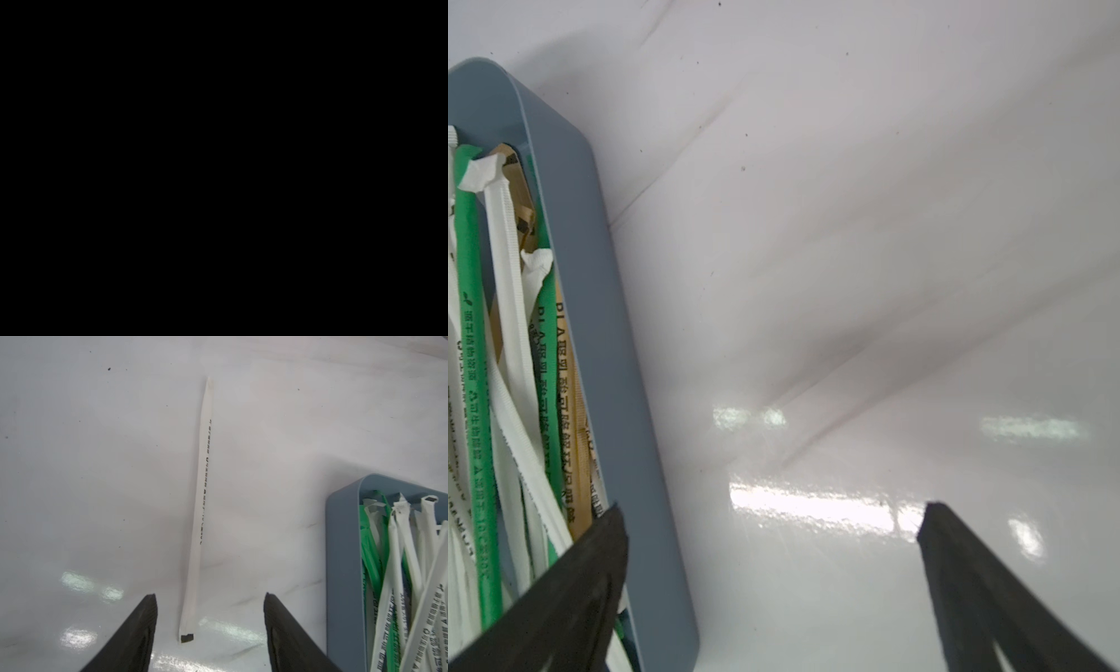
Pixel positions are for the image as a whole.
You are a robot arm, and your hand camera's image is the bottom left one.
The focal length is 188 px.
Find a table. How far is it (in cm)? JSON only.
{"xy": [61, 481], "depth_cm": 14.5}
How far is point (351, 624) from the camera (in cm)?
15.4
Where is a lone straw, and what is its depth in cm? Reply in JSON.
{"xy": [199, 498], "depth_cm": 16.7}
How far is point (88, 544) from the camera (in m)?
0.142
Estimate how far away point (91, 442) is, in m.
0.156
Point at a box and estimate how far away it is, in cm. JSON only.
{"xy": [343, 539], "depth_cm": 17.4}
